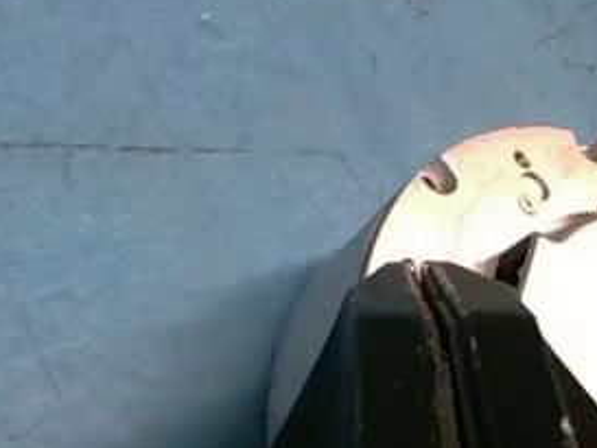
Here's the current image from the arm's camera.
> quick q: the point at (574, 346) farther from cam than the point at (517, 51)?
no
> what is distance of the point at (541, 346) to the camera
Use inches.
3.0 inches
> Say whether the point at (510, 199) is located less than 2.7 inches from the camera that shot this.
no
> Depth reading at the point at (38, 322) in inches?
4.9 inches
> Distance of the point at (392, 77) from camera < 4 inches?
no
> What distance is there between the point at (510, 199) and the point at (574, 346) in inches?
0.9 inches
